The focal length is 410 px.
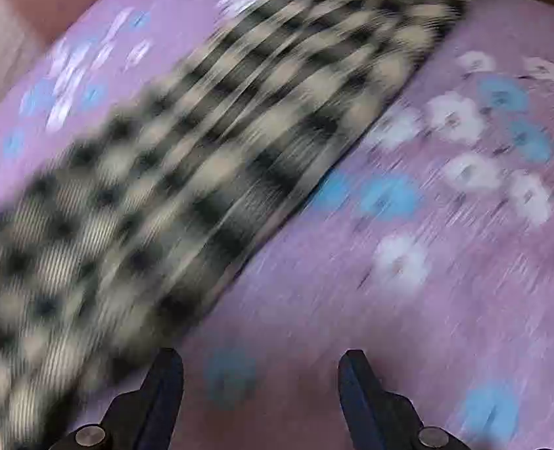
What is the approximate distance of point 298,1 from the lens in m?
0.244

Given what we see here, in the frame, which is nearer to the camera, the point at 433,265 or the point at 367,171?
the point at 433,265

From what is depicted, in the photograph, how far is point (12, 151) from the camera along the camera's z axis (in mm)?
276

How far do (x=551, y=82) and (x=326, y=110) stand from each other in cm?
11.5

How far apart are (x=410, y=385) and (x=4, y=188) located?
11.48 inches

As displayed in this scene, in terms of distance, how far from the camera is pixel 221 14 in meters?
0.265

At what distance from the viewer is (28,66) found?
38.5 cm

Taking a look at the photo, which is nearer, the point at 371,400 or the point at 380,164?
the point at 371,400

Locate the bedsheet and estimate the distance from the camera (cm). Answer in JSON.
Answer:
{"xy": [530, 261], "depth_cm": 12.3}

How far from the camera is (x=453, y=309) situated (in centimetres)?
12.5

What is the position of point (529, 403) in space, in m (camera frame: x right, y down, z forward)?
(0.081, 0.054, 0.101)

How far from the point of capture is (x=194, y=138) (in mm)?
194

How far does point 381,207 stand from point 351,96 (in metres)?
0.063

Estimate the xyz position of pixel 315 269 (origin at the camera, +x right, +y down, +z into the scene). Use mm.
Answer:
(14, 16, 149)

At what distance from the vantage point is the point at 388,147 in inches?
6.49

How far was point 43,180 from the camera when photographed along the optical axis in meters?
0.166

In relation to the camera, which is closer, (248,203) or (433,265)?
(433,265)

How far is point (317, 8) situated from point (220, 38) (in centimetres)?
6.5
